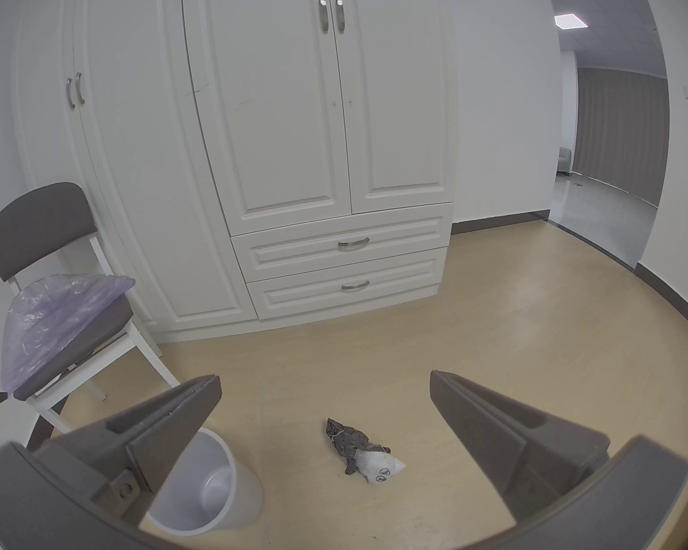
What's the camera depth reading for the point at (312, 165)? 61.1 cm
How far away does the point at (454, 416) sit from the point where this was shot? 7.8 cm
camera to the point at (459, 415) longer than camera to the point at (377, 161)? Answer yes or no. no
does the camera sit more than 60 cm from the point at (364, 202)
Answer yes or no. yes
